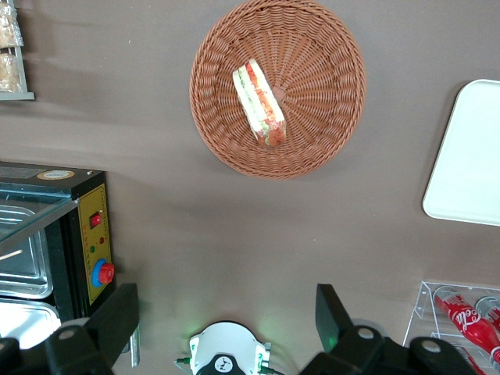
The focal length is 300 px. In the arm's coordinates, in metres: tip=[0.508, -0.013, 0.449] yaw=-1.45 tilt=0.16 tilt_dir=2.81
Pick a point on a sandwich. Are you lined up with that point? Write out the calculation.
Sandwich: pixel (259, 106)
Going straight down, the gripper lands at: (259, 150)
Offset right in the picture ≈ 0.004 m
Offset up in the picture ≈ 0.083 m
Picture right, in the arm's axes = (cos(yaw), sin(yaw)) = (cos(-1.45), sin(-1.45)) = (0.121, -0.993)
Picture up, in the arm's axes = (-sin(yaw), cos(yaw)) = (0.993, 0.121)
Move = offset right × picture right + offset up × picture up = 0.004 × (0.121, -0.993) + 0.083 × (0.993, 0.121) = (0.083, 0.006) m
Goal = tip + move = (0.508, -0.013) + (0.083, 0.006) = (0.591, -0.007) m
Length of the move = √(0.083² + 0.006²) = 0.083 m
Lined up (within 0.02 m)? 0.083 ≥ 0.02, so no
